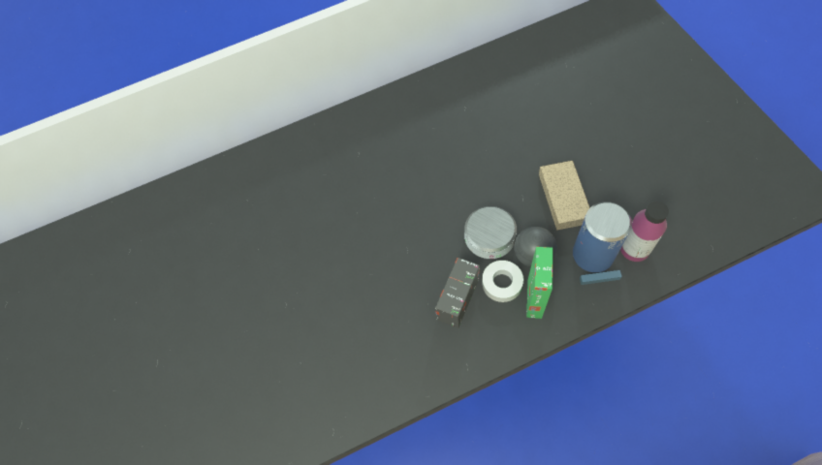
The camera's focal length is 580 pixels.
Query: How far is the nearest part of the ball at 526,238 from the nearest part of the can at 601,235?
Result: roughly 3.0 centimetres
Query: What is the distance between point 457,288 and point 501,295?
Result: roughly 7.9 centimetres
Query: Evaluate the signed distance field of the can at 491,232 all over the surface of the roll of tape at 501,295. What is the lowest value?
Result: roughly 1.1 centimetres
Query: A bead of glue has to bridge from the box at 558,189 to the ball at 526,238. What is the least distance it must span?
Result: roughly 3.0 centimetres
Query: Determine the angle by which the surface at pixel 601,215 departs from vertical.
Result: roughly 90°
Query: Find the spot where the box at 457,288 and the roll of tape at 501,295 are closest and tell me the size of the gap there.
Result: roughly 0.6 centimetres
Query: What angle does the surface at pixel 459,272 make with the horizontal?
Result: roughly 0°
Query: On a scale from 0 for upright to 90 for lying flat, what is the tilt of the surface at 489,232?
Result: roughly 90°
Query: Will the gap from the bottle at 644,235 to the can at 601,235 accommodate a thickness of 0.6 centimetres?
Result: yes
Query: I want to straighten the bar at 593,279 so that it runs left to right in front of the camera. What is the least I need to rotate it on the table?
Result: roughly 6°
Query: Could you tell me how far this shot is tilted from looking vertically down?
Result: roughly 27°
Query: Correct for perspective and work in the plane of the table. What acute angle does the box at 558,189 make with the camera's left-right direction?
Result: roughly 80°
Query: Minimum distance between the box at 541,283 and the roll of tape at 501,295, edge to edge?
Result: roughly 0.9 centimetres
